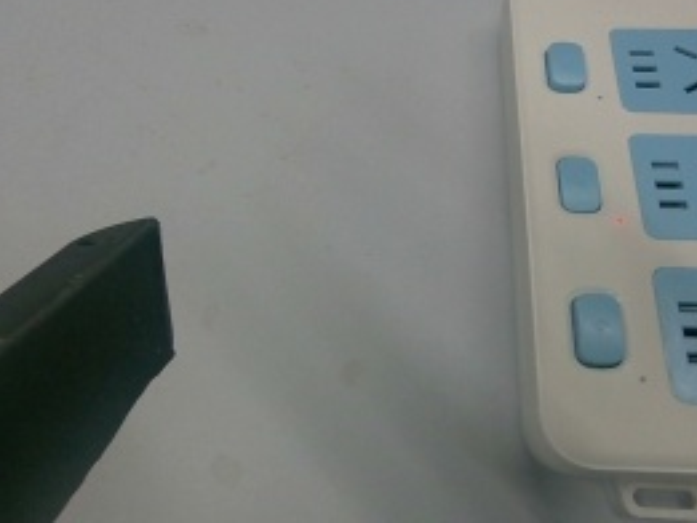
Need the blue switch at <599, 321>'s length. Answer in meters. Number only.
0.018
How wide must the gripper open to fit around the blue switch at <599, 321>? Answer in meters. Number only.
0.012
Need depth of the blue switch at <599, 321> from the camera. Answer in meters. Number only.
0.144
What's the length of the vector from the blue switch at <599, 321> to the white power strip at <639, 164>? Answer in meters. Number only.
0.050
